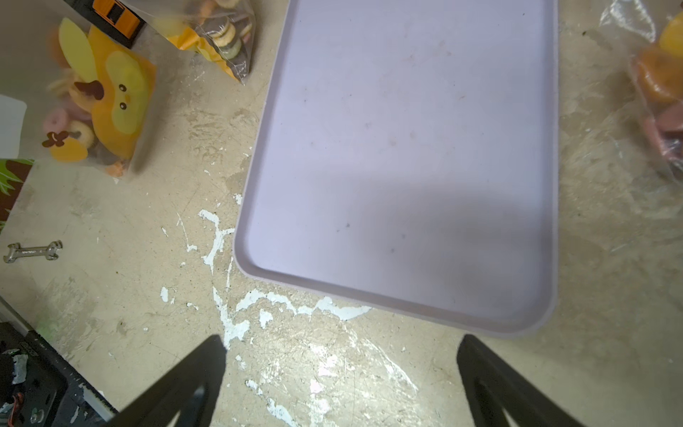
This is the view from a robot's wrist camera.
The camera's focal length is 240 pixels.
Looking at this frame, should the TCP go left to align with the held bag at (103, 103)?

yes

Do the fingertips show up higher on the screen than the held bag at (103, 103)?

no

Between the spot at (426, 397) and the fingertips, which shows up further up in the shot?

the fingertips

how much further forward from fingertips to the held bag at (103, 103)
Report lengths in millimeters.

about 247 millimeters

